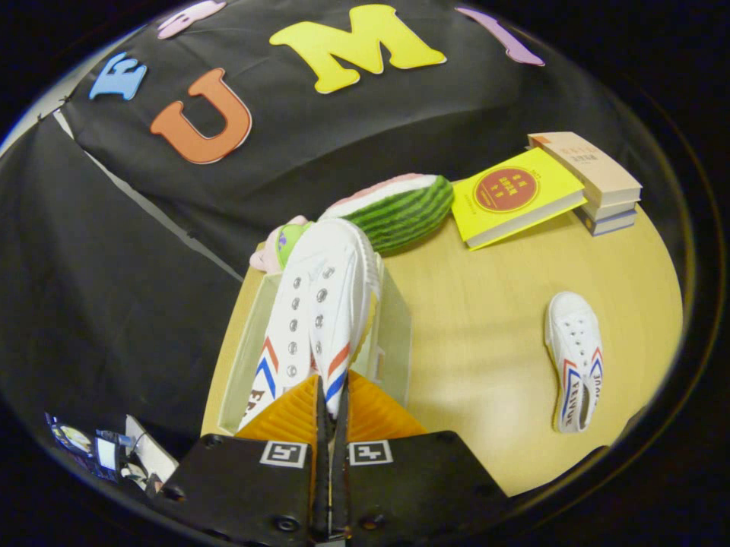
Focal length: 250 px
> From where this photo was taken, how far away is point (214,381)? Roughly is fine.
Roughly 45 cm.
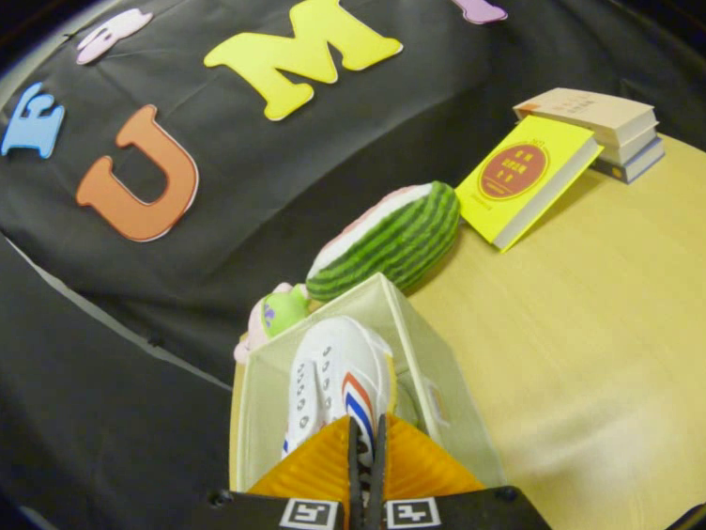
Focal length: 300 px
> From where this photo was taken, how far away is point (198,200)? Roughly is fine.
Roughly 62 cm.
